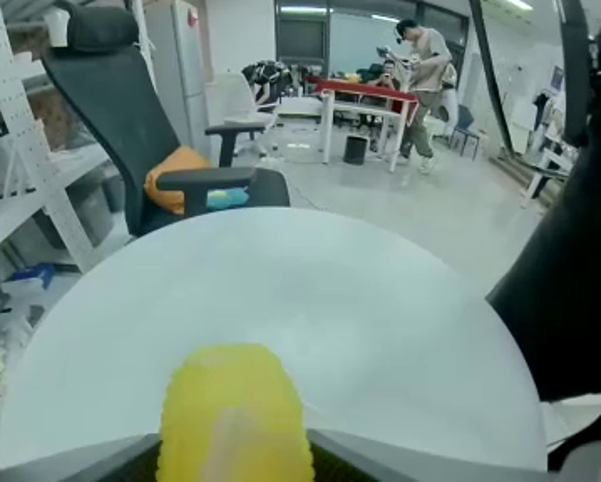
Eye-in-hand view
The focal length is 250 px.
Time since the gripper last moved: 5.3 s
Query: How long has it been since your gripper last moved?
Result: 5.3 seconds.
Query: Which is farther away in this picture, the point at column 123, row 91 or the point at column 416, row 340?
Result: the point at column 123, row 91
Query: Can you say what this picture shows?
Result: It shows a gripper's view of a yellow object over a round white table, in a bright workspace with chairs, shelves and people in the background.
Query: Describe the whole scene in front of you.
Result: A yellow object is held at my gripper above a round white tabletop, with a dark high-backed chair holding an orange cushion beyond it. Further back in the bright room, a person in a cap stands by a white table with a red edge, and another person is behind it. There are white shelves on the left and windows along the back wall.
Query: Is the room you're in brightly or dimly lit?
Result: Brightly lit.
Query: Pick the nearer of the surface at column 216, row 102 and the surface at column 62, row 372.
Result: the surface at column 62, row 372
